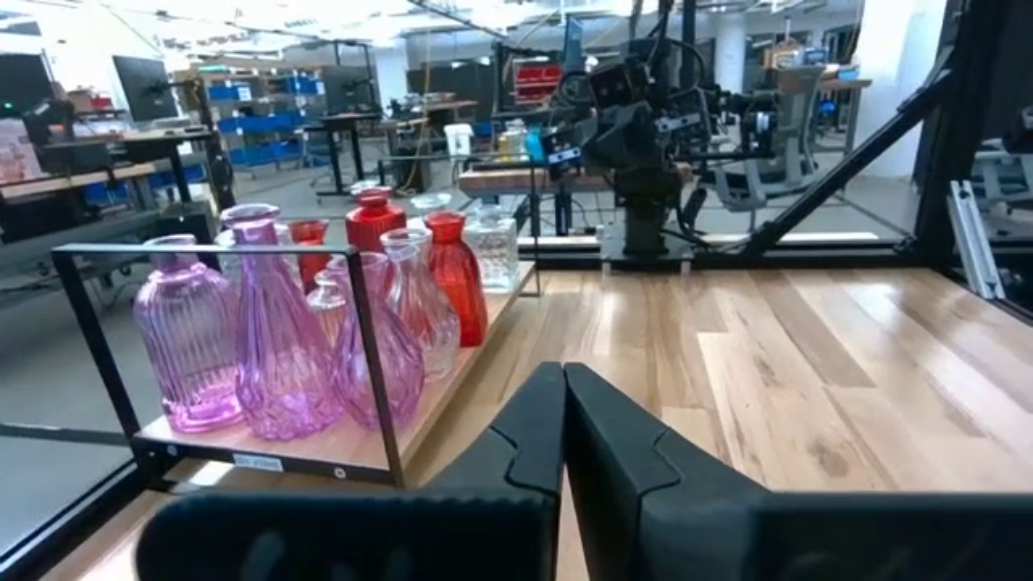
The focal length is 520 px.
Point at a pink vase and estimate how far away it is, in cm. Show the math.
Location: (288, 401)
Edge pixels: (238, 352), (323, 334)
Size in pixels = sqrt((323 - 238)**2 + (352 - 334)**2) = 87 px
True size ~ 5.4 cm
Depth = focal length * true size / size in pixels = 520 * 5.4 / 87 = 32.3 cm
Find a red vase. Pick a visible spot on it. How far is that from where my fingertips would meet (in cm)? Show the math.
Where the fingertips would meet: pixel (568, 386), depth ~ 11.0 cm
Red vase: pixel (449, 259), depth ~ 43.0 cm
Ahead = object depth - fingertip depth = 43.0 - 11.0 = 32.0 cm
Right of the fingertips ~ -6.8 cm
Down from the fingertips ~ -4.9 cm
Distance = sqrt(ahead**2 + right**2 + down**2) = sqrt(32.0**2 + (-6.8)**2 + (-4.9)**2) = 33.1 cm
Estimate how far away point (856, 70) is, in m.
4.709
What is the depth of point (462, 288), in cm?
43.6
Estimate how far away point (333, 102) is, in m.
4.400
